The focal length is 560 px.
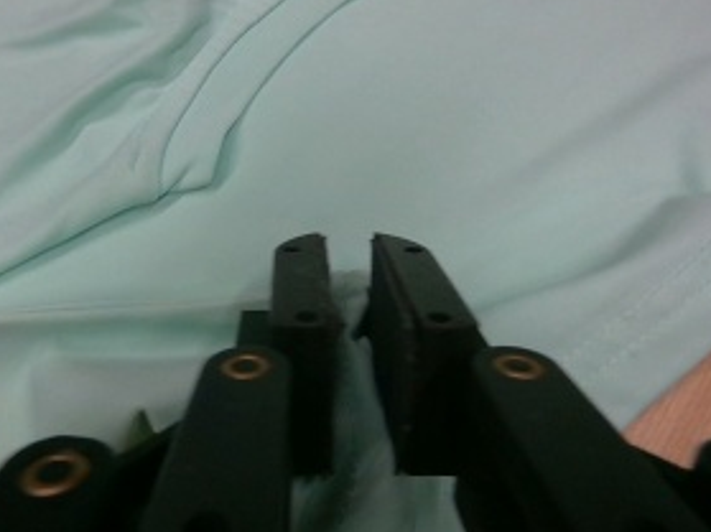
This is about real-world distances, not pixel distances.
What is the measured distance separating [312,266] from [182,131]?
0.142 ft

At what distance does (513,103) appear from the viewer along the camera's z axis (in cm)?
12.8

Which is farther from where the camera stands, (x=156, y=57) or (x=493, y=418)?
(x=156, y=57)

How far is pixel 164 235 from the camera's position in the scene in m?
0.100

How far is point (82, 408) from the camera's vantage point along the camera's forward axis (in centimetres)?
8.6

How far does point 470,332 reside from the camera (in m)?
0.080

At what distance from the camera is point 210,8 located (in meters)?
0.146

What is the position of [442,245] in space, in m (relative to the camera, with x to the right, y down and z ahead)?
(0.016, -0.004, 0.108)

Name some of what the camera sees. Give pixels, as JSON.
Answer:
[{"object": "cloth", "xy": [350, 357]}]

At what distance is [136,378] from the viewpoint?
89 mm

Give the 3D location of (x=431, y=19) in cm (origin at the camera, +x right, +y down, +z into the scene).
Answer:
(1.9, -6.1, 14.1)

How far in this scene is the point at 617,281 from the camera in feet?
0.343

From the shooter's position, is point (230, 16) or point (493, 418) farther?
point (230, 16)

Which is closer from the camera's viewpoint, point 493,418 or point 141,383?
point 493,418

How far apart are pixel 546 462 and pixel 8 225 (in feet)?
0.317

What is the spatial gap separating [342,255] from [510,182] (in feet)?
0.128

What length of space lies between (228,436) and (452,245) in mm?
63

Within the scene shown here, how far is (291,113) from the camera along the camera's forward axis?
0.120m
